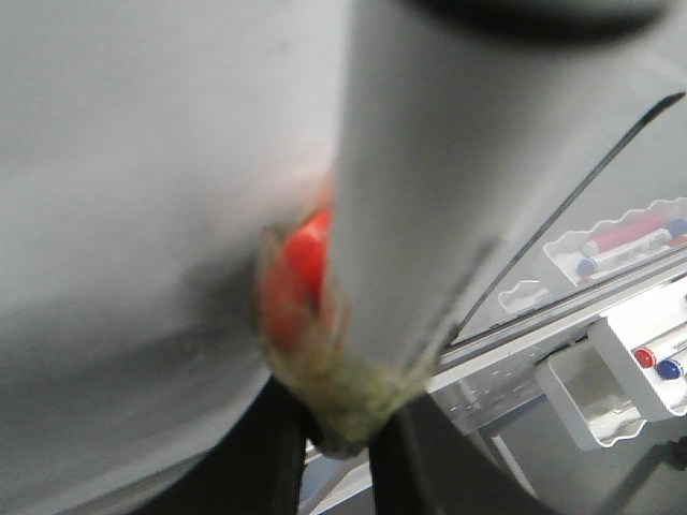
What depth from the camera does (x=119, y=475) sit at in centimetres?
15.3

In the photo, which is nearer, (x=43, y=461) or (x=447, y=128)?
(x=447, y=128)

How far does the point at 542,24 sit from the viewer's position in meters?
0.081

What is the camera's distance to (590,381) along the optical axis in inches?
18.87

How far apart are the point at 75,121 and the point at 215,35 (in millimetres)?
18

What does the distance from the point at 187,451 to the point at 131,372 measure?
6.8 centimetres

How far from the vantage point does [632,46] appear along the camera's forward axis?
0.101 metres

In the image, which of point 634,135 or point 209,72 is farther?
point 634,135

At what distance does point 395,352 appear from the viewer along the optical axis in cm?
11.8

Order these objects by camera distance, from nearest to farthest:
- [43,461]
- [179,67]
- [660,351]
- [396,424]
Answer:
[179,67] < [396,424] < [43,461] < [660,351]

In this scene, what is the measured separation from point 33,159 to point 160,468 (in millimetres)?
135

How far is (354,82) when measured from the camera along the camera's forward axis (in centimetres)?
7.8

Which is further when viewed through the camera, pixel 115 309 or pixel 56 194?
pixel 115 309

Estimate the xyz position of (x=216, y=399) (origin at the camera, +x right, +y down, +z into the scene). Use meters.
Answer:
(-0.033, 0.042, 0.136)

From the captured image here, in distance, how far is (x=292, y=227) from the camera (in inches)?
3.60

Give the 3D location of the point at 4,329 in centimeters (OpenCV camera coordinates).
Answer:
(-4.7, 1.3, 7.5)

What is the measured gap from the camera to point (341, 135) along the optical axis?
0.082 meters

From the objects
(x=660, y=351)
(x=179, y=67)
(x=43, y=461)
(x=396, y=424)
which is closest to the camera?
(x=179, y=67)

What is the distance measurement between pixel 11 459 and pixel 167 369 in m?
0.038

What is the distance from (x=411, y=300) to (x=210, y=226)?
0.055m

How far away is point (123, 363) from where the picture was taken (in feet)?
0.327

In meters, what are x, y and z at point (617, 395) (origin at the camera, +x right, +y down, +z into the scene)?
(0.245, 0.142, 0.478)
